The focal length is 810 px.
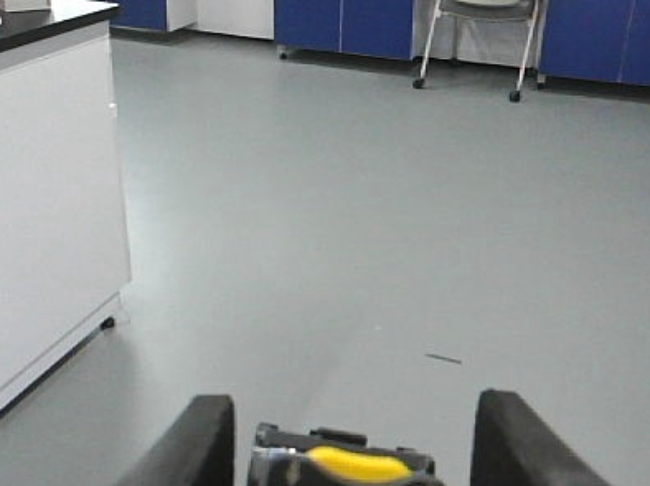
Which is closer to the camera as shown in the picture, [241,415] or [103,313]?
[241,415]

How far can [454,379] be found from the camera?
1.883 m

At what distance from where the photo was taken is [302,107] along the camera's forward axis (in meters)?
3.805

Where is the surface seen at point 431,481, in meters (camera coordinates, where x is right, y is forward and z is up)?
(0.014, 0.108, -0.032)

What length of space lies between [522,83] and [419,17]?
64.7cm

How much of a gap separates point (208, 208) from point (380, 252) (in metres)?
0.634

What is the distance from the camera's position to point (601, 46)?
3.987 meters

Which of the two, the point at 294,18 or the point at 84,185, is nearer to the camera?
the point at 84,185

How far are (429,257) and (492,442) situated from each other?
2351 millimetres

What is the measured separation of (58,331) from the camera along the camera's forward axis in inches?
73.23

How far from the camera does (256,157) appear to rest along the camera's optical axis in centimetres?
318.1

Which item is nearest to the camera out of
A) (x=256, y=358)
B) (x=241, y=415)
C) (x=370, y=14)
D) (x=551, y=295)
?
(x=241, y=415)

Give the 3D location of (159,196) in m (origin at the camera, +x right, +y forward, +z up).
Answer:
(-0.566, 2.813, 0.157)

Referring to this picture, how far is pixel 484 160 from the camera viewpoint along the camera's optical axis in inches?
127.11

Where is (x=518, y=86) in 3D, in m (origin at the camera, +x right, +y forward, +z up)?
(0.958, 4.027, 0.776)

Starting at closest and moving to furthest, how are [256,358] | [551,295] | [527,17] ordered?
[256,358] < [551,295] < [527,17]

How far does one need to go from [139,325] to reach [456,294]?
85.0cm

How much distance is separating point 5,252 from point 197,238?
92.3 cm

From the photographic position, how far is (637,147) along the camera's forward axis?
3420 mm

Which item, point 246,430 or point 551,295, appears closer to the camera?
point 246,430

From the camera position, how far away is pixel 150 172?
3.014 m

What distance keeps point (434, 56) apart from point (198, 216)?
7.995 ft

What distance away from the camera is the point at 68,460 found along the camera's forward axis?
1.625 metres
